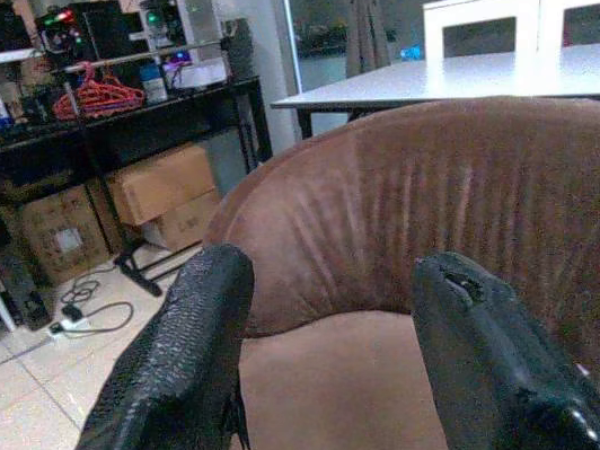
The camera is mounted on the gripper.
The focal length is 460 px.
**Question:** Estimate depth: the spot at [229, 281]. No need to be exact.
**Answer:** roughly 0.08 meters

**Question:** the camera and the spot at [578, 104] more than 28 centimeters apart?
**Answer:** yes

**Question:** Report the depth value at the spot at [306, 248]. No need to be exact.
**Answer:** roughly 0.84 meters

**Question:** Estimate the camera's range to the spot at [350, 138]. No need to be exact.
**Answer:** roughly 0.87 meters

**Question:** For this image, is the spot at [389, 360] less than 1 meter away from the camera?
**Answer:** yes

